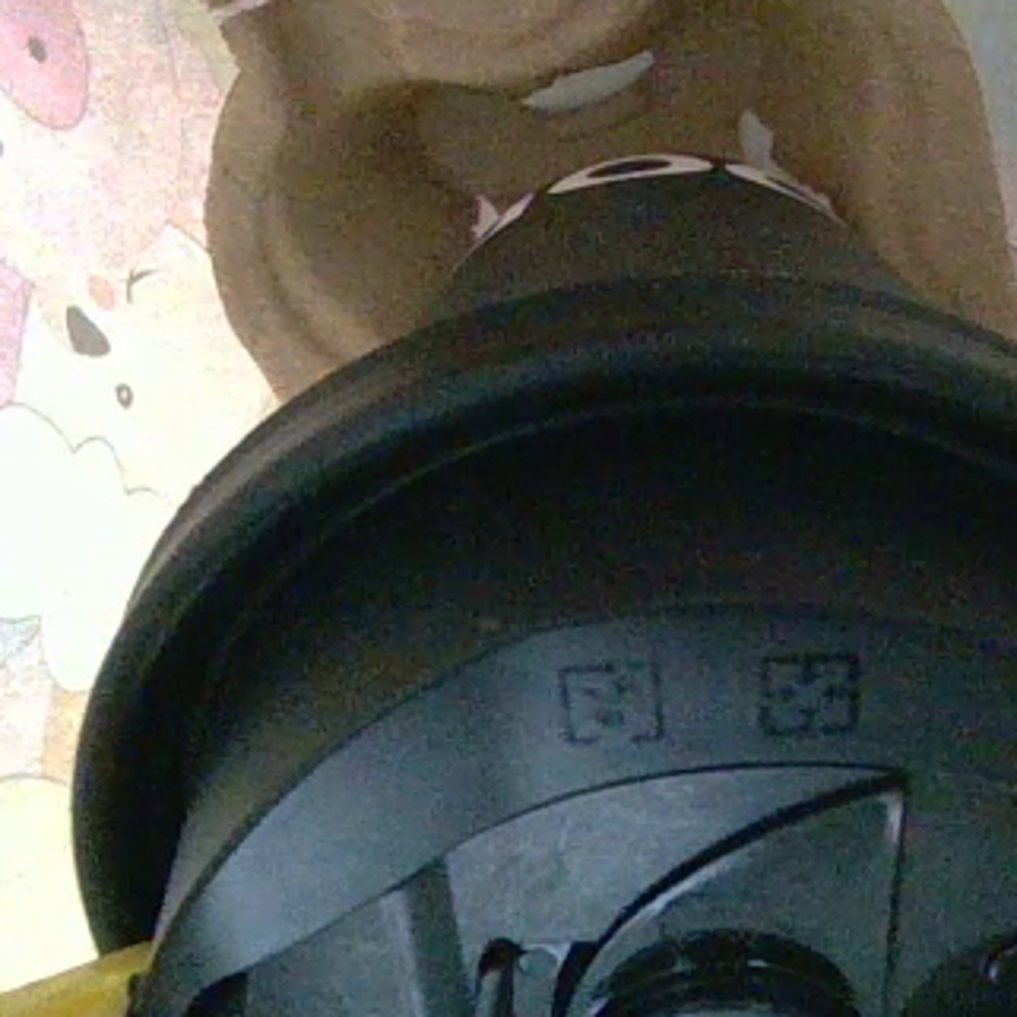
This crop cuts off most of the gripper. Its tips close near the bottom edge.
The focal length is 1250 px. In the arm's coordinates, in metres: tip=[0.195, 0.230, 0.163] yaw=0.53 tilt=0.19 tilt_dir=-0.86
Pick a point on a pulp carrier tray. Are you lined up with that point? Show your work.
Pulp carrier tray: at (584, 125)
Going straight down, the gripper lands at: (702, 1009)
Gap right in the picture ≈ -0.009 m
Gap up in the picture ≈ 0.033 m
Picture right, in the arm's axes = (cos(yaw), sin(yaw)) = (cos(0.53), sin(0.53)) = (0.863, 0.506)
Picture up, in the arm's axes = (-sin(yaw), cos(yaw)) = (-0.506, 0.863)
Move = gap right × picture right + gap up × picture up = -0.009 × (0.863, 0.506) + 0.033 × (-0.506, 0.863) = (-0.024, 0.024) m
New position = tip + move = (0.195, 0.230) + (-0.024, 0.024) = (0.171, 0.254) m
Length of the move = √((-0.024)² + 0.024²) = 0.034 m
Lined up (within 0.02 m)? 0.034 ≥ 0.02, so no
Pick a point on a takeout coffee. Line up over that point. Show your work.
Takeout coffee: at (698, 822)
Going straight down, the gripper lands at: (702, 1009)
Gap right in the picture ≈ 0.000 m
Gap up in the picture ≈ 0.030 m
Picture right, in the arm's axes = (cos(yaw), sin(yaw)) = (cos(0.53), sin(0.53)) = (0.863, 0.506)
Picture up, in the arm's axes = (-sin(yaw), cos(yaw)) = (-0.506, 0.863)
Move = gap right × picture right + gap up × picture up = 0.000 × (0.863, 0.506) + 0.030 × (-0.506, 0.863) = (-0.015, 0.026) m
New position = tip + move = (0.195, 0.230) + (-0.015, 0.026) = (0.180, 0.256) m
Length of the move = √((-0.015)² + 0.026²) = 0.030 m
Lined up already (within 0.02 m)? 0.030 ≥ 0.02, so no
